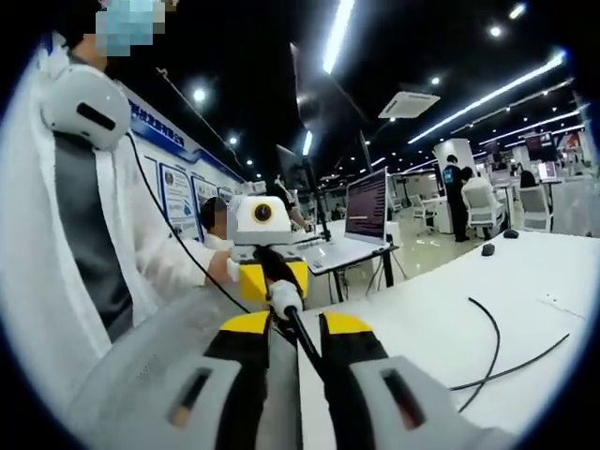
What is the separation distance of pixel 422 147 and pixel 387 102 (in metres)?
3.459

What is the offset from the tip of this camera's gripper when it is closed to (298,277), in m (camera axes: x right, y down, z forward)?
(-0.005, -0.019, 0.037)

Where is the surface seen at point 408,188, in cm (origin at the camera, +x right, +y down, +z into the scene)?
(317.1, -109.6, 508.6)

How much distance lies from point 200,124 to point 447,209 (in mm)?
4764

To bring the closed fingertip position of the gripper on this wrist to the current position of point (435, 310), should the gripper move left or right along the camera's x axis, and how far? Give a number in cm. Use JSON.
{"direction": "right", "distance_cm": 33.9}

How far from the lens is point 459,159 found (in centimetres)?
417.4

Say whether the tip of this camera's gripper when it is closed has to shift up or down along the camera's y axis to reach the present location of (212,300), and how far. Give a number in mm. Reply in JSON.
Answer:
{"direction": "down", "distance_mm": 64}

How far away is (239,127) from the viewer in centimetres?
304.8

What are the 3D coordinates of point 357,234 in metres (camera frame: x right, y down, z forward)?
(0.233, 0.034, 0.773)

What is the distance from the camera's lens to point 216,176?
3.232 metres

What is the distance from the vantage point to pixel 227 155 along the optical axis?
3691 mm

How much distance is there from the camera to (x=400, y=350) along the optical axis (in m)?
0.304

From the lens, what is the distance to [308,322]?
516 millimetres

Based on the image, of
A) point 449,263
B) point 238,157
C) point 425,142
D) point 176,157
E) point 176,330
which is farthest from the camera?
point 425,142

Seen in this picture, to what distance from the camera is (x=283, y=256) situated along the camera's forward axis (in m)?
0.210

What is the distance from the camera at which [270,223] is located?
254 mm

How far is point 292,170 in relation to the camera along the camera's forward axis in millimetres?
1594

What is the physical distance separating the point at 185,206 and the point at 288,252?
2294mm

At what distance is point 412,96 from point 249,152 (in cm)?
348.0

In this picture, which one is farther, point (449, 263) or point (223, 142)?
point (223, 142)

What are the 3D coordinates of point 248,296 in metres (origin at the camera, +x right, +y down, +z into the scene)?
(-0.042, 0.059, 0.155)

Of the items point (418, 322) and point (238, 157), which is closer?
point (418, 322)

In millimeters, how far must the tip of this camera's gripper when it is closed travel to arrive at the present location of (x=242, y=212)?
165

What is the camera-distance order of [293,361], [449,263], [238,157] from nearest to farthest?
[293,361] → [449,263] → [238,157]

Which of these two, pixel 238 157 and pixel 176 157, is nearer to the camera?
pixel 176 157

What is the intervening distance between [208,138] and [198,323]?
11.264 feet

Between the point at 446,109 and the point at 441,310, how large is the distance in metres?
4.823
